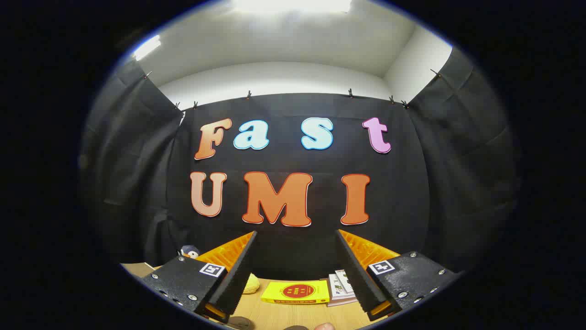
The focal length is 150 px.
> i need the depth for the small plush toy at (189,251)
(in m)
Approximately 0.470 m.
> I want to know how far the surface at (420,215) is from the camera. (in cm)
Approximately 66.1 cm.
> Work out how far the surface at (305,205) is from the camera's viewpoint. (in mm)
Approximately 741 mm.
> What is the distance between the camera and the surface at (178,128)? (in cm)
Approximately 109.9 cm.
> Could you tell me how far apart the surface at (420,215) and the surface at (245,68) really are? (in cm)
Approximately 270.7 cm.
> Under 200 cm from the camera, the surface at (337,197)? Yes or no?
Yes.
